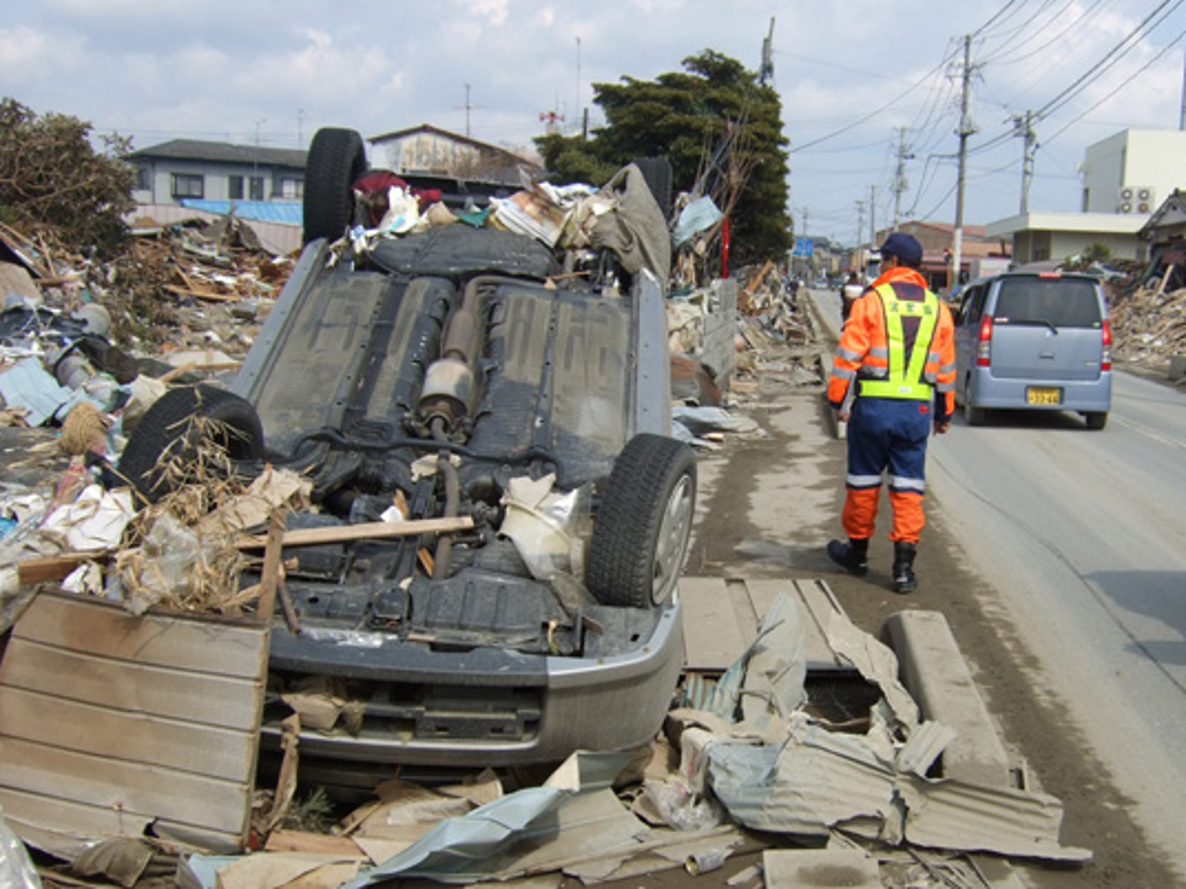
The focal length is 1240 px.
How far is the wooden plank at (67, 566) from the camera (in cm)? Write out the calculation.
Edges: (17, 569), (111, 558)
Physical span: about 30.1 cm
Span in pixels = sqrt((111 - 17)^2 + (569 - 558)^2) = 95 px
Distance = focal length * physical span / span in pixels = 1240 * 30.1 / 95 = 392.9 cm
